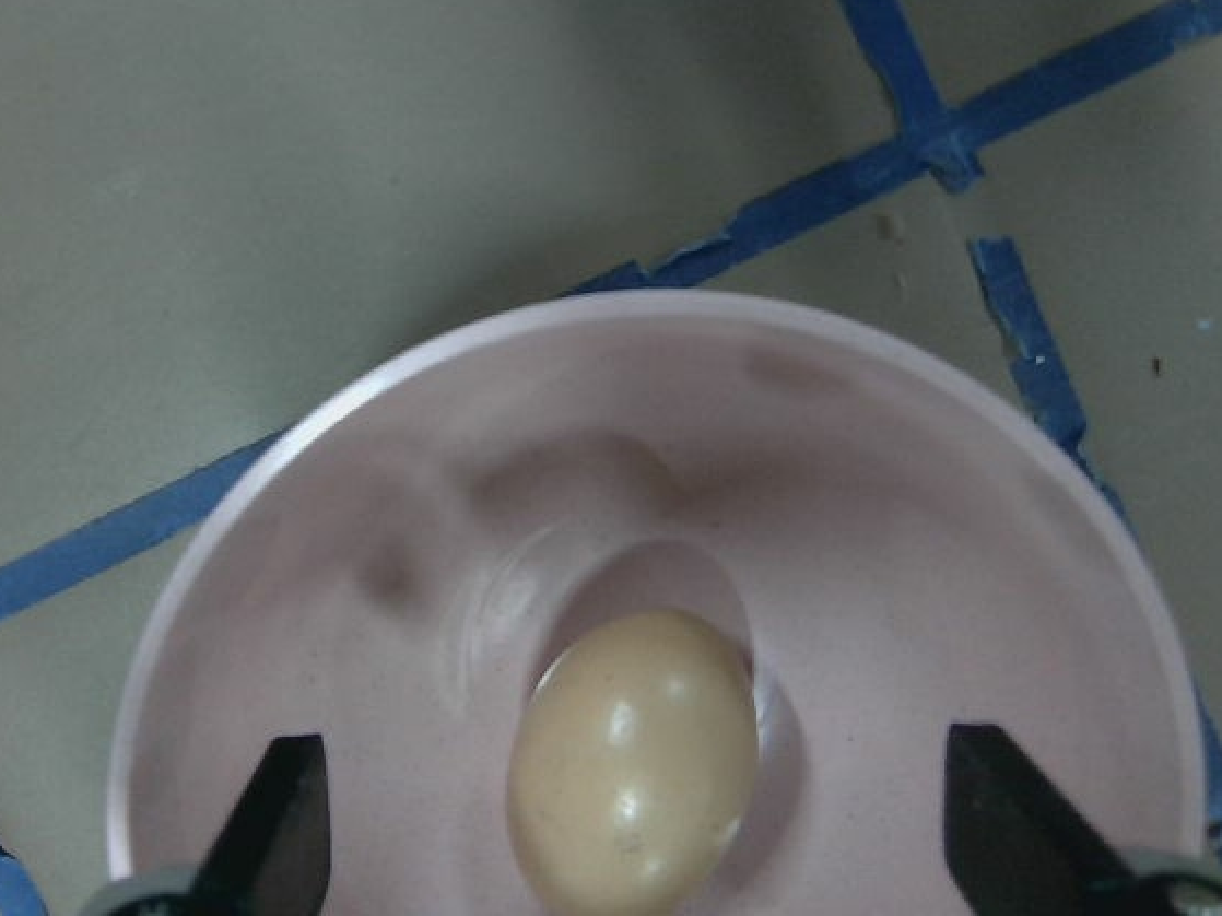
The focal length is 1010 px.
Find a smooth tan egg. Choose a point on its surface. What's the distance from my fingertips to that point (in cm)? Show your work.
Where the fingertips would meet: at (628, 757), depth ≈ 16.0 cm
Smooth tan egg: at (632, 744), depth ≈ 17.0 cm
Forward = object depth − fingertip depth = 17.0 − 16.0 = 1.0 cm
Right of the fingertips ≈ 0.1 cm
Down from the fingertips ≈ 0.1 cm
Straight-line distance = √(forward² + right² + down²) = √(1.0² + 0.1² + 0.1²) = 1.0 cm
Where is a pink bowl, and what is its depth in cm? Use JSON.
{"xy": [350, 501], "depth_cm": 16.3}
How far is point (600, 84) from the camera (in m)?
0.19
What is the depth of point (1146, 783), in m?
0.14
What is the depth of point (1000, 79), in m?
0.19
